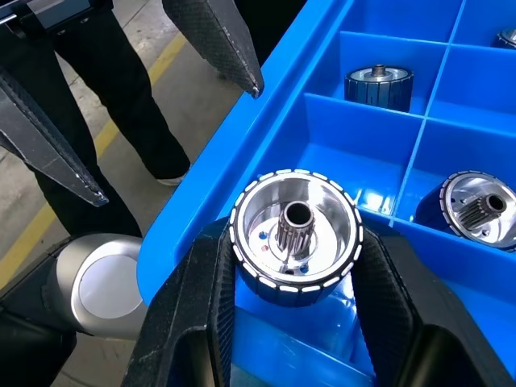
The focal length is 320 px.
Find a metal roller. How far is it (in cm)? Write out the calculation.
Location: (296, 231)
Edge pixels: (248, 285), (337, 184)
Apparent size = √((337 - 248)² + (285 - 184)²) = 135 px
Real size ≈ 3.6 cm
Depth = focal length · real size / apparent size = 320 · 3.6 / 135 = 8.5 cm
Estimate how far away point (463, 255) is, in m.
0.111
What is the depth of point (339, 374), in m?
0.082
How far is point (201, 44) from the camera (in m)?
0.098
